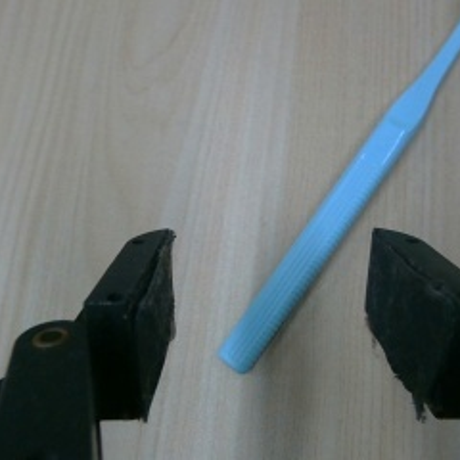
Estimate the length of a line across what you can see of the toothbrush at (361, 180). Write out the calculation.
Real size ~ 1.2 cm
Edge pixels: (346, 170), (374, 189)
Apparent size = sqrt((374 - 346)**2 + (189 - 170)**2) = 34 px
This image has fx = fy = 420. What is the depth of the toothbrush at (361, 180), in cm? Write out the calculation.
Distance = focal length * real size / apparent size = 420 * 1.2 / 34 = 14.8 cm
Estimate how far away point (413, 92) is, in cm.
15.4
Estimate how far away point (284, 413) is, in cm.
13.8
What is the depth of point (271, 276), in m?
0.147
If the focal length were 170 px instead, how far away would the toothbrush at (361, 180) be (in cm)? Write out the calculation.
Distance = focal length * real size / apparent size = 170 * 1.2 / 34 = 6.0 cm
